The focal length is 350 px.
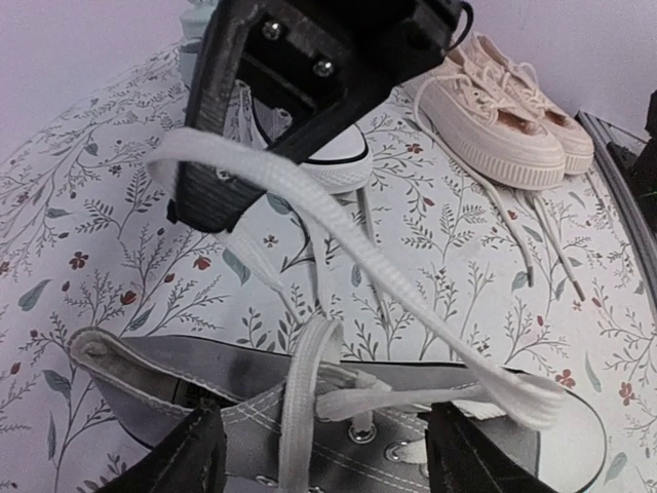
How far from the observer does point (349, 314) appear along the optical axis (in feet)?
0.683

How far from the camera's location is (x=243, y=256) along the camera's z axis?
231 mm

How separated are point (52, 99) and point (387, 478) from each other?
1.705 feet

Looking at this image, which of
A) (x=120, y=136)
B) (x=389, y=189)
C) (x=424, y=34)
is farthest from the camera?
(x=120, y=136)

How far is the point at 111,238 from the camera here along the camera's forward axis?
23.1cm

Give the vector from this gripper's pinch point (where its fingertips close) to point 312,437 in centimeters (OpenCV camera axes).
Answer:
(-0.5, 1.4, 1.1)

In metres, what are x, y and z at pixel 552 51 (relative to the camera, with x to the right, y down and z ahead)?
(0.386, -0.322, 0.448)

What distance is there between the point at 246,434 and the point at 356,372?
0.146ft

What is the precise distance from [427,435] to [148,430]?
0.107 meters

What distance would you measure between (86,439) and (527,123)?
0.444 metres

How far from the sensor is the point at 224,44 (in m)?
0.089

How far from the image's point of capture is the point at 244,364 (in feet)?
0.478

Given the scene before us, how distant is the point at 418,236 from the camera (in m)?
0.255

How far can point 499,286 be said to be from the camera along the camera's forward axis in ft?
0.752

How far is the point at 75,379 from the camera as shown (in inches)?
6.29

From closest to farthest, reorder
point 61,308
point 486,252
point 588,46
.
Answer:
point 61,308
point 486,252
point 588,46

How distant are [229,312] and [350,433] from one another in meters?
0.119

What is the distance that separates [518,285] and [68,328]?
0.314 m

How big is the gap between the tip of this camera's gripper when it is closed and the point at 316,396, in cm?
1.4

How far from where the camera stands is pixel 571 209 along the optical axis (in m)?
0.298

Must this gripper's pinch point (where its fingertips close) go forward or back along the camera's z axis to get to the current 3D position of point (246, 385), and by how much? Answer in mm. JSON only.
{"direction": "forward", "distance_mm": 40}

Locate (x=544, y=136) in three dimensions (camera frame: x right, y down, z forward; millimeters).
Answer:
(210, -101, 280)

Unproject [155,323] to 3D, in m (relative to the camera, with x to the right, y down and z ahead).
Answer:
(-0.103, 0.049, 0.192)

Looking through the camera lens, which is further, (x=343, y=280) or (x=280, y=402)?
(x=343, y=280)

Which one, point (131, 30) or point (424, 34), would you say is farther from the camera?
point (131, 30)

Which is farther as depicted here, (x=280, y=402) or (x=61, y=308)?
(x=61, y=308)

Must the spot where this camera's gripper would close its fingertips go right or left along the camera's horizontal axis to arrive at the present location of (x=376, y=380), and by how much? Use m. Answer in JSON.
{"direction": "right", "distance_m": 0.018}
